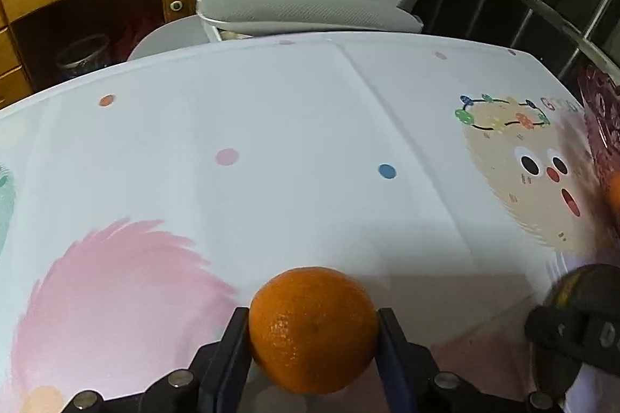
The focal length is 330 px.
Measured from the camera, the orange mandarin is nine centimetres away.
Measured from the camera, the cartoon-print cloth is nineteen centimetres away.
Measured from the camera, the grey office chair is twenty-four centimetres away.
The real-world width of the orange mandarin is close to four centimetres.
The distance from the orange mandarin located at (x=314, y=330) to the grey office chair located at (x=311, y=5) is twenty-eight centimetres.
